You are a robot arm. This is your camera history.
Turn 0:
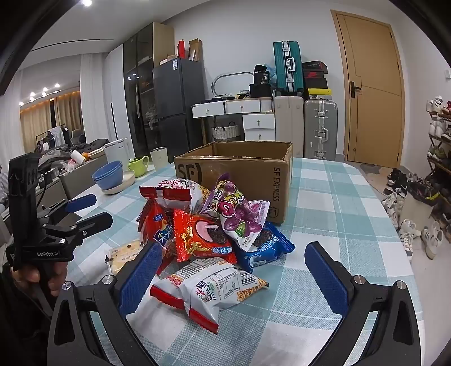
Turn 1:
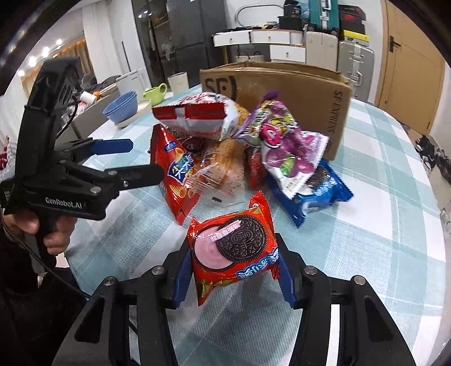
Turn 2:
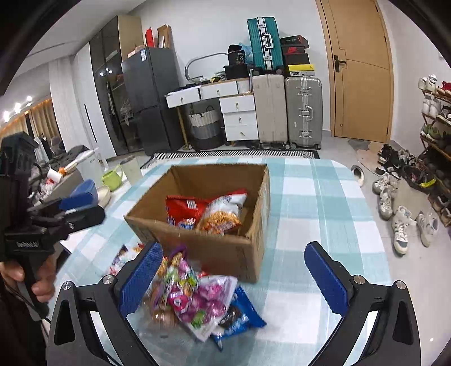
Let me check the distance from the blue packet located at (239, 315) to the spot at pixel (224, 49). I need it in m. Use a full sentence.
From the blue packet located at (239, 315) to the spot at pixel (224, 49) it is 2.93 metres.
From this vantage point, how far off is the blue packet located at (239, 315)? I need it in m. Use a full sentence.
Seen from the camera, the blue packet located at (239, 315) lies at a depth of 0.19 metres.
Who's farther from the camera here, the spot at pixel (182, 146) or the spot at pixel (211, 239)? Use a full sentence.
Ranking the spot at pixel (182, 146) and the spot at pixel (211, 239) by depth, the farther comes out as the spot at pixel (182, 146).
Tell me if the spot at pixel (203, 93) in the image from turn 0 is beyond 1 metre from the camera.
Yes
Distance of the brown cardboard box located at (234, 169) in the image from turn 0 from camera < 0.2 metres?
No
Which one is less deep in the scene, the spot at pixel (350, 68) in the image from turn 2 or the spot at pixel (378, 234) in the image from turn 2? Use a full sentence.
Looking at the spot at pixel (350, 68) in the image from turn 2 and the spot at pixel (378, 234) in the image from turn 2, what sits nearer the lens is the spot at pixel (378, 234) in the image from turn 2.
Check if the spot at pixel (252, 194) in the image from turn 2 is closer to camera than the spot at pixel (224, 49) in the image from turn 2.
Yes
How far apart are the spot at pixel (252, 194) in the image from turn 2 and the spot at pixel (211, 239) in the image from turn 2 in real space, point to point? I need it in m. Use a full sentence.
The estimated distance from the spot at pixel (211, 239) in the image from turn 2 to the spot at pixel (252, 194) in the image from turn 2 is 0.19 metres.
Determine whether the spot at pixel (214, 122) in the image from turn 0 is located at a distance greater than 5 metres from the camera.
No
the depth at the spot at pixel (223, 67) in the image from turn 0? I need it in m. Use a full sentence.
The estimated depth of the spot at pixel (223, 67) in the image from turn 0 from the camera is 2.42 metres.
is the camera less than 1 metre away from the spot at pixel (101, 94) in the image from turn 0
No
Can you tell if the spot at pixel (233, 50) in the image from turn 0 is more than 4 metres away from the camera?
No
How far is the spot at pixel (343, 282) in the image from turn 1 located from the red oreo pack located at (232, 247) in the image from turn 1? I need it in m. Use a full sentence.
The spot at pixel (343, 282) in the image from turn 1 and the red oreo pack located at (232, 247) in the image from turn 1 are 0.06 metres apart.
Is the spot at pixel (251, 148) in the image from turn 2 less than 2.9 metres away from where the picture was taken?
Yes
